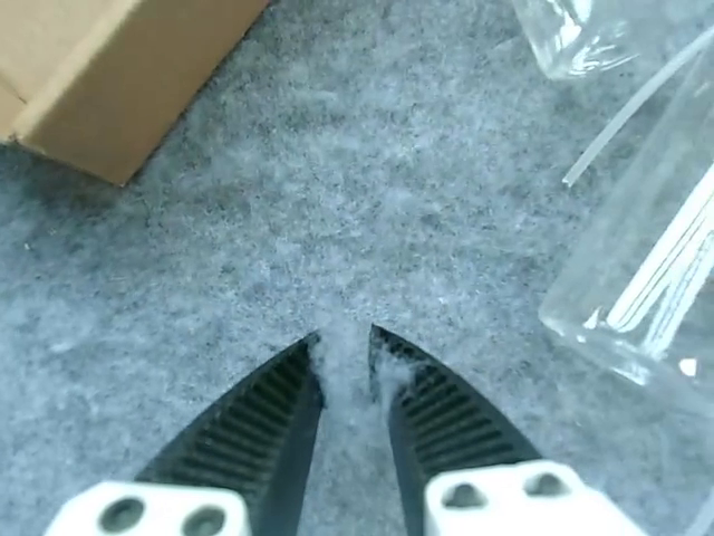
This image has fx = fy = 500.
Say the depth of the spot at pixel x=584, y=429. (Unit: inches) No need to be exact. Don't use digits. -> Five inches.
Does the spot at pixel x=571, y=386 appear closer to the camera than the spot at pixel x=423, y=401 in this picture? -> No.
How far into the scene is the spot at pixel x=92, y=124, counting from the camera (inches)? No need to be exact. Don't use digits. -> Five inches.
